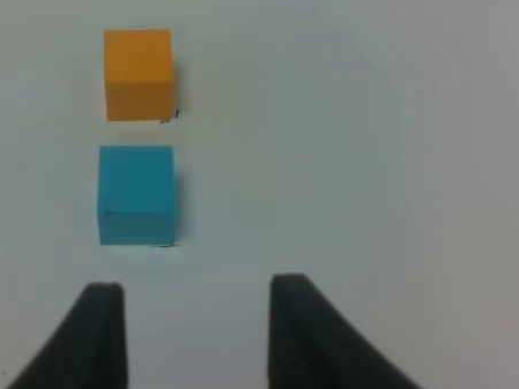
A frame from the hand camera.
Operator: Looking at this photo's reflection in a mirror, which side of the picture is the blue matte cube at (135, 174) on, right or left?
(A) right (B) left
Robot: (A)
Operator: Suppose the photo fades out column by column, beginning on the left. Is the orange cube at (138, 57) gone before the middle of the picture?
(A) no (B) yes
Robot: (B)
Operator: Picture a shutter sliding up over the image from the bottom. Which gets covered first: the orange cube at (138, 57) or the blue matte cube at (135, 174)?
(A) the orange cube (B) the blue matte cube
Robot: (B)
